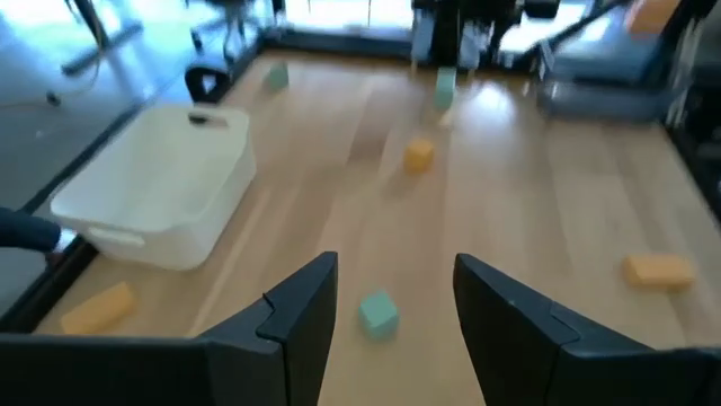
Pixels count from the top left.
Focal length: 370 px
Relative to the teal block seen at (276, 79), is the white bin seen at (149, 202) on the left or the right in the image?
Left
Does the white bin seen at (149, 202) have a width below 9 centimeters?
Nope
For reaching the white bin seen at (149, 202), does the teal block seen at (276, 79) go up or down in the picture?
Down
